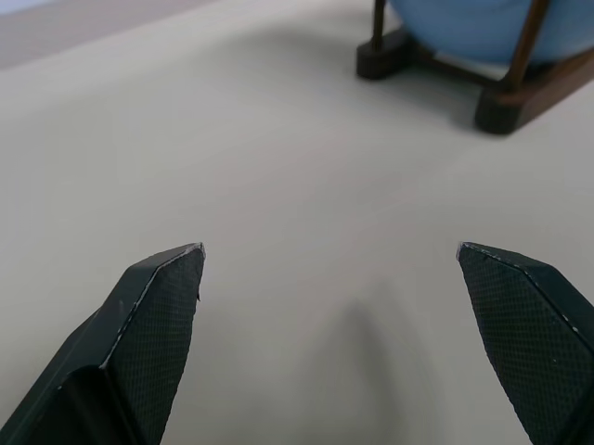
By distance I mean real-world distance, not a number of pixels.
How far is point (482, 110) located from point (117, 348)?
0.208 m

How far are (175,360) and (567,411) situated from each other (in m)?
0.074

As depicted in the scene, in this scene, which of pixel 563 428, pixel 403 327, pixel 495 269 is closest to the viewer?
pixel 563 428

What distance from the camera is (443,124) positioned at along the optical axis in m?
0.214

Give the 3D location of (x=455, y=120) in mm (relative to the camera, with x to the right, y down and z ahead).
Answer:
(95, -62, 217)

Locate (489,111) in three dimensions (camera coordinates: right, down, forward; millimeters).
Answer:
(104, -60, 195)

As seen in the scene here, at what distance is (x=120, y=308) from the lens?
65 millimetres

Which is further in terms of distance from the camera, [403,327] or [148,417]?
[403,327]

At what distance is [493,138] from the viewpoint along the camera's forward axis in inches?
7.93

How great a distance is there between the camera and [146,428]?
0.065 meters

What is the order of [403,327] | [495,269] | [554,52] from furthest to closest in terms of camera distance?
[554,52]
[403,327]
[495,269]

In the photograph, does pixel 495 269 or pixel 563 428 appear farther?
pixel 495 269

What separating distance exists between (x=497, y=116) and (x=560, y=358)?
0.167m

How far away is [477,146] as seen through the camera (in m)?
0.197

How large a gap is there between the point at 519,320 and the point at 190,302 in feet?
0.241

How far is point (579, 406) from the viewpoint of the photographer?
0.193 ft

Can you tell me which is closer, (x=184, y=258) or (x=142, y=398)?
(x=142, y=398)

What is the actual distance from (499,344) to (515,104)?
0.160 meters

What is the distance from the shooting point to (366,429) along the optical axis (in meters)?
0.101

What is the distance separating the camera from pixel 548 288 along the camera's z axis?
0.226 feet

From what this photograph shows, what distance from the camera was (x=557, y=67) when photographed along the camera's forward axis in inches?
8.31

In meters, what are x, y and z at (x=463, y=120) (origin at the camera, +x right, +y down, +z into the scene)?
(0.100, -0.062, 0.217)
